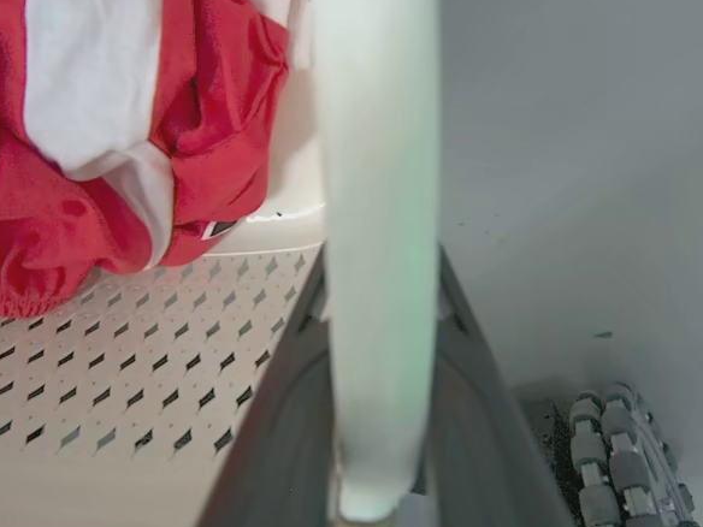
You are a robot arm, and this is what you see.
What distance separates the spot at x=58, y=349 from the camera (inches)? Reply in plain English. Relative to the camera, the spot at x=58, y=349 sits at a depth of 7.8 inches.
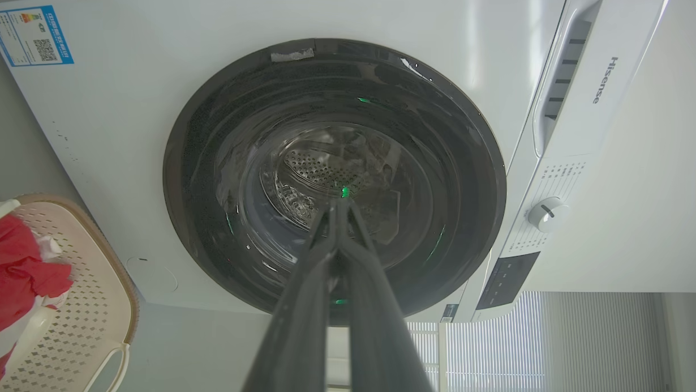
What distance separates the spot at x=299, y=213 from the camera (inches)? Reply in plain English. Relative to the camera, the spot at x=299, y=213 sits at a depth of 20.3 inches.
